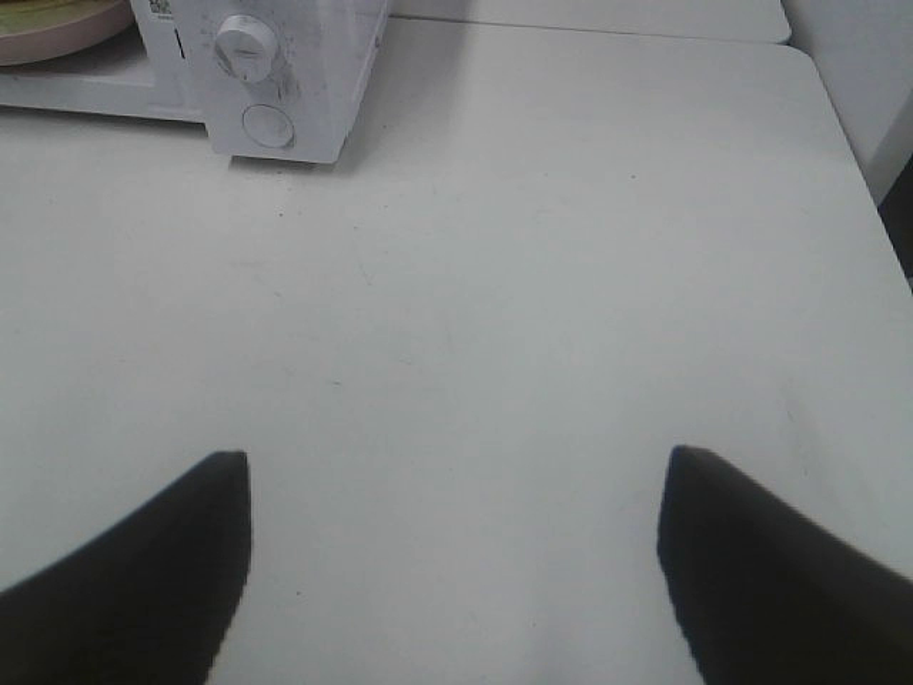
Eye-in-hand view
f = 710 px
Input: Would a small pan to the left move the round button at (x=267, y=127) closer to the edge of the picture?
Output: No.
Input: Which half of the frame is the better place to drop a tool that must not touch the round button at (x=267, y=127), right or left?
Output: Right.
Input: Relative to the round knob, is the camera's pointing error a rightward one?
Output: Yes.
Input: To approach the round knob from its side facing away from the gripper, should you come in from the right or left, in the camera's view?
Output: Left.
